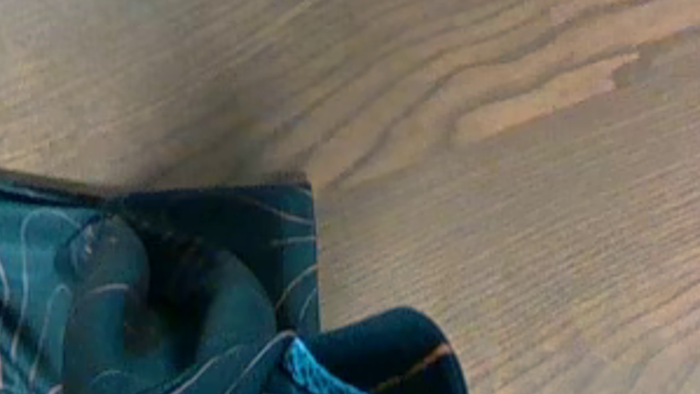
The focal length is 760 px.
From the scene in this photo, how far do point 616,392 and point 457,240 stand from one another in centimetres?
11.3

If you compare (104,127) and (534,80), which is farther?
(534,80)

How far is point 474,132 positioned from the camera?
46.0cm

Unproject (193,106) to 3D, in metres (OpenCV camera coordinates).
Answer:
(-0.093, -0.054, 0.443)

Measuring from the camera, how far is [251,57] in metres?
0.456

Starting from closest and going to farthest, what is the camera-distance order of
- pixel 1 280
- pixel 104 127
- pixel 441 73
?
pixel 1 280 < pixel 104 127 < pixel 441 73

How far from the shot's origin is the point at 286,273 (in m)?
0.410

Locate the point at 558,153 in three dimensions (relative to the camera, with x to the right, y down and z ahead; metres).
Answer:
(0.114, -0.024, 0.463)

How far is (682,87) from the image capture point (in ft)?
1.585

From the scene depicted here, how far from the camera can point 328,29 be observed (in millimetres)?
466

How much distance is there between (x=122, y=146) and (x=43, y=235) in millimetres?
70

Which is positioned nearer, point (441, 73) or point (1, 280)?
point (1, 280)

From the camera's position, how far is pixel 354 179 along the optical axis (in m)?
0.444

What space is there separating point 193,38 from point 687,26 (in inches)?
11.40

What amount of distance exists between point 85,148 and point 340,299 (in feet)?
0.561

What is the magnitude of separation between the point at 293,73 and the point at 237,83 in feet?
0.111

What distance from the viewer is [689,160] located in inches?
18.57

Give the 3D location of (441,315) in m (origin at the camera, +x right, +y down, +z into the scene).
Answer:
(0.047, 0.064, 0.431)

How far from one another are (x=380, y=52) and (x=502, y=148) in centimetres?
8.9

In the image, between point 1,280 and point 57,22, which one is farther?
point 57,22

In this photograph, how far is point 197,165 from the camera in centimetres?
43.4

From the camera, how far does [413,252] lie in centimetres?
43.8

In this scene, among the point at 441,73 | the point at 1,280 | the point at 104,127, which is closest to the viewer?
the point at 1,280
